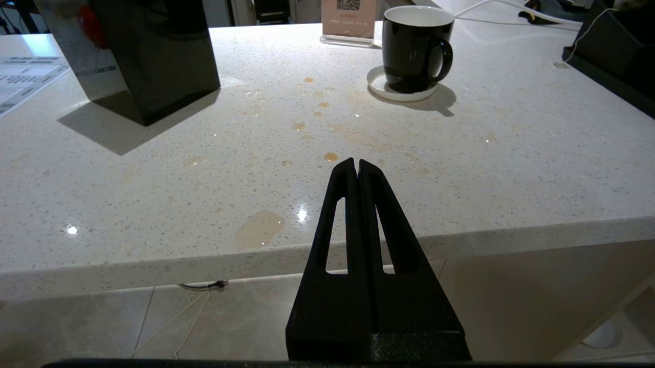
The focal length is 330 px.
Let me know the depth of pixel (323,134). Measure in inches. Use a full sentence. Pixel (323,134) lies at roughly 16.1 inches from the camera.
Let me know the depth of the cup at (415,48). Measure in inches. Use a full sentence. The cup at (415,48) lies at roughly 16.9 inches from the camera.
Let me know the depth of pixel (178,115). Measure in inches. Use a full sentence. Pixel (178,115) lies at roughly 17.6 inches from the camera.
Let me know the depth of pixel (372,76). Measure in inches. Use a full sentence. Pixel (372,76) lies at roughly 20.5 inches from the camera.
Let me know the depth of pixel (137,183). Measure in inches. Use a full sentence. Pixel (137,183) lies at roughly 13.6 inches from the camera.
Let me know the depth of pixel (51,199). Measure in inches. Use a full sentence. Pixel (51,199) lies at roughly 13.1 inches from the camera.
